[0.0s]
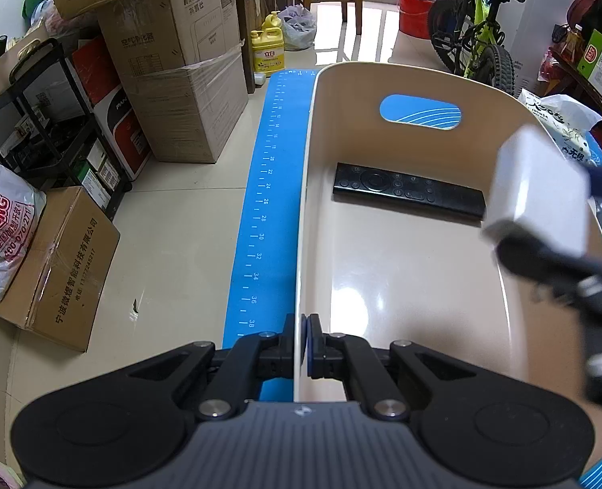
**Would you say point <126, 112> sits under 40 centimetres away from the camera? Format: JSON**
{"estimate": false}

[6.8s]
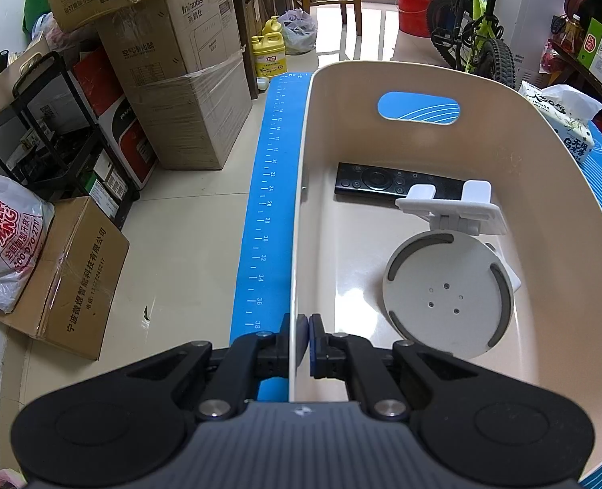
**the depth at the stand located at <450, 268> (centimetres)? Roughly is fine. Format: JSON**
{"estimate_cm": 19}

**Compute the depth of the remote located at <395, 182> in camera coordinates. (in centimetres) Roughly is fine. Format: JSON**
{"estimate_cm": 28}

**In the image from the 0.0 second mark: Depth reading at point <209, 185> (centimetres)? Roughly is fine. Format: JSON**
{"estimate_cm": 92}

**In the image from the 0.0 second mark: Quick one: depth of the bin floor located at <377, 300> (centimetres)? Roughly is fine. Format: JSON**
{"estimate_cm": 23}

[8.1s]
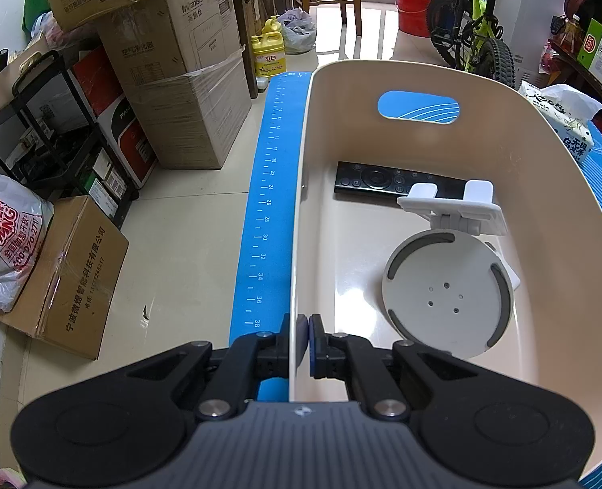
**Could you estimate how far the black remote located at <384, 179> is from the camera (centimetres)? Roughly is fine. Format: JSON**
{"estimate_cm": 28}

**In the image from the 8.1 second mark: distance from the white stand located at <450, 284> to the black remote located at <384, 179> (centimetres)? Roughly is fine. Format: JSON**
{"estimate_cm": 13}

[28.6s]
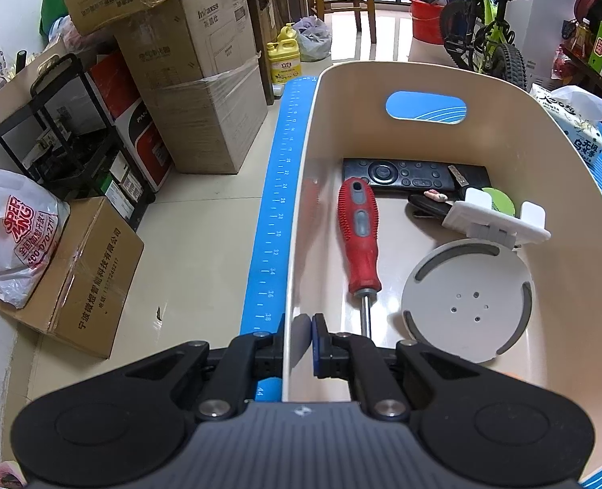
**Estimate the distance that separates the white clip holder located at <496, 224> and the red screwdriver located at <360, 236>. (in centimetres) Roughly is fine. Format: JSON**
{"estimate_cm": 10}

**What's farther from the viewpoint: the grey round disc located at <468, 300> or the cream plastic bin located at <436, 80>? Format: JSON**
{"estimate": "cream plastic bin"}

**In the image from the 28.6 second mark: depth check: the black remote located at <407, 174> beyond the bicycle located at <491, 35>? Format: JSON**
{"estimate": false}

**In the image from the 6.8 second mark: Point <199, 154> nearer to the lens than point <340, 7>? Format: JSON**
{"estimate": true}

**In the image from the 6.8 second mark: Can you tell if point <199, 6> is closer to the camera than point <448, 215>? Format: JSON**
{"estimate": false}

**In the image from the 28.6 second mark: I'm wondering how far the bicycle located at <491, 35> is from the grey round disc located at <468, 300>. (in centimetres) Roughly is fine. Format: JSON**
{"estimate_cm": 94}

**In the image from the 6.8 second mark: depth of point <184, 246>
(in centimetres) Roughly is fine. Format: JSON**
{"estimate_cm": 83}

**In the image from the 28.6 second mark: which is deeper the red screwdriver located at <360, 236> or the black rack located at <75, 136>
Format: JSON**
{"estimate": "black rack"}

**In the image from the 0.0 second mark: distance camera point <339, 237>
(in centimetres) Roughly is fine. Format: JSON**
{"estimate_cm": 26}

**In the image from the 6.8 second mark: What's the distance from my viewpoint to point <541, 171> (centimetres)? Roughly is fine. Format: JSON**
{"estimate_cm": 19}

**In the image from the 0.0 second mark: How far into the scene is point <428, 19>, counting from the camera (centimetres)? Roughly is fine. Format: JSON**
{"estimate_cm": 116}

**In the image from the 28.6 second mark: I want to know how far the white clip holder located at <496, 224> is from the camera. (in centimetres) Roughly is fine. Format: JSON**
{"estimate_cm": 15}

